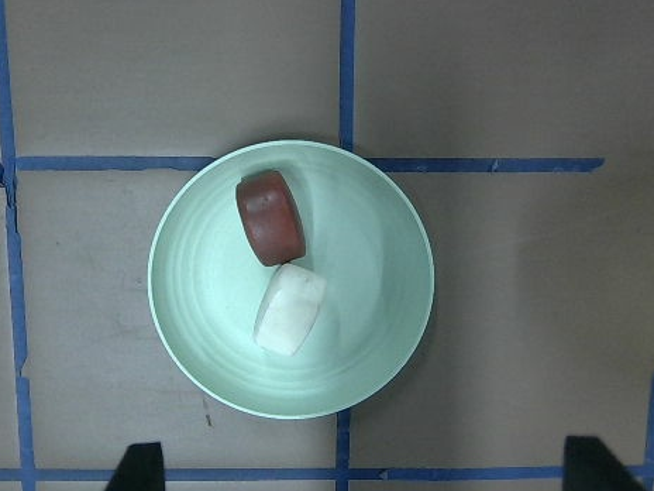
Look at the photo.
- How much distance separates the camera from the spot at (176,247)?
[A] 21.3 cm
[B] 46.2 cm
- [B]
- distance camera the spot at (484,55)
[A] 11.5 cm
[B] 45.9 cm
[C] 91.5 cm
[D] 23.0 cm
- [B]
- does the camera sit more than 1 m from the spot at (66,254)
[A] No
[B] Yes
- [A]
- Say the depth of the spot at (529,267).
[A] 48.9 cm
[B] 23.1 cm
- [A]
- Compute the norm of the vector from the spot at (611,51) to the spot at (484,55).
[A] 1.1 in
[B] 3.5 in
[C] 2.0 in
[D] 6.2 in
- [B]
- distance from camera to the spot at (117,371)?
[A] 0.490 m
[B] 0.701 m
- [A]
